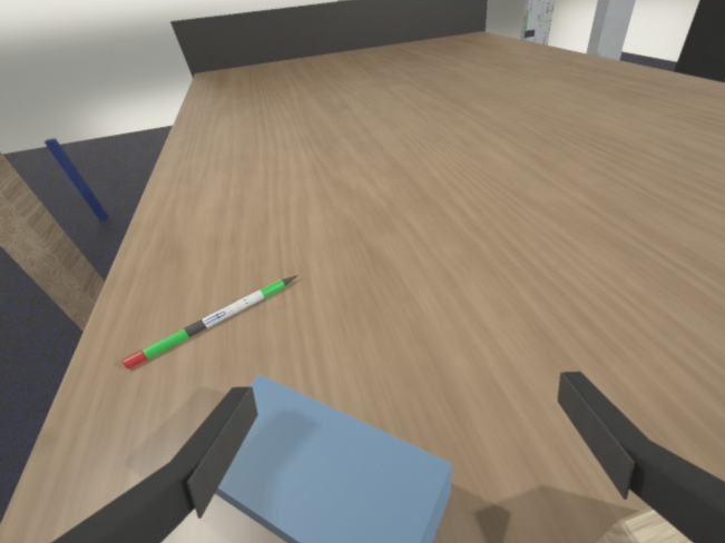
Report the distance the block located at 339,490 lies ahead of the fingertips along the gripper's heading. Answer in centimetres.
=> 2.7 centimetres
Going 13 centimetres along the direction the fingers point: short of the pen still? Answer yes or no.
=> Yes
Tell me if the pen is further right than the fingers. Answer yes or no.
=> No
